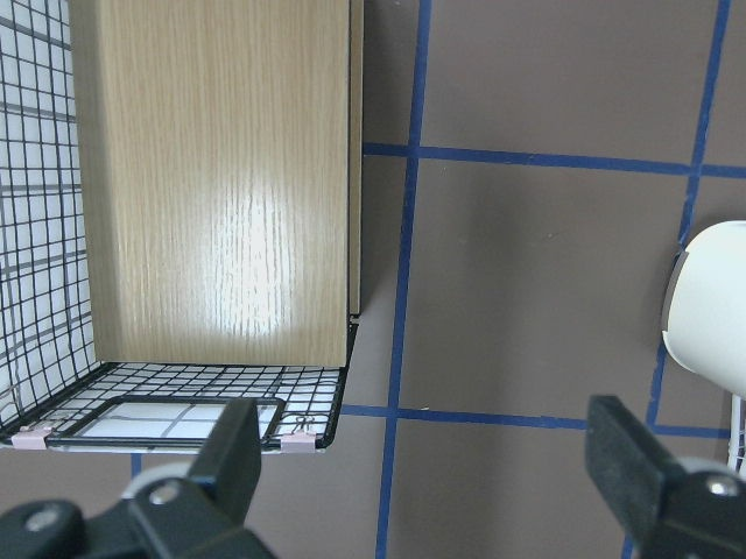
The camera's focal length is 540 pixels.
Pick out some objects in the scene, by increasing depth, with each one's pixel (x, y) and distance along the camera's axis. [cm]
1. light wooden board: [213, 134], 38.8 cm
2. light wooden board: [358, 35], 39.5 cm
3. black wire basket: [55, 391], 40.2 cm
4. white cylindrical object: [704, 326], 42.3 cm

